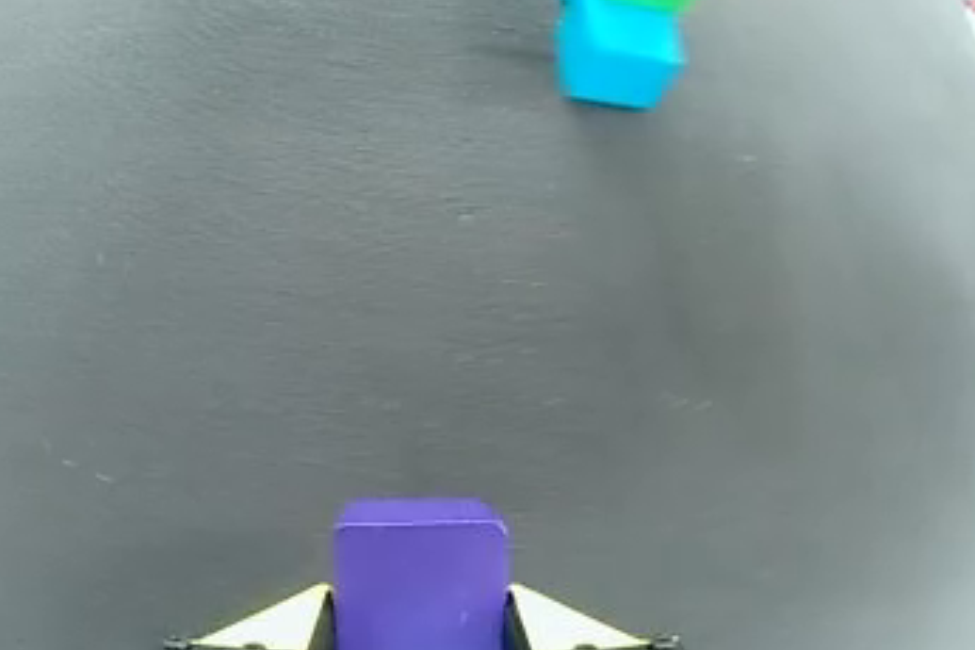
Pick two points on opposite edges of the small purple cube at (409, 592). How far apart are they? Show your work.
Actual size ≈ 3.1 cm
Edge pixels: (334, 592), (507, 592)
Apparent size = 507 - 334 = 173 px
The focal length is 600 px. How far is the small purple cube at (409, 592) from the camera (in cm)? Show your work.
Depth = focal length × actual size / apparent size = 600 × 3.1 / 173 = 10.8 cm
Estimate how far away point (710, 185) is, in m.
0.185
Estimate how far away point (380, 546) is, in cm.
10.2
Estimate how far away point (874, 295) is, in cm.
18.9
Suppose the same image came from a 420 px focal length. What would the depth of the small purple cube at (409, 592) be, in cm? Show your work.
Depth = focal length × actual size / apparent size = 420 × 3.1 / 173 = 7.5 cm
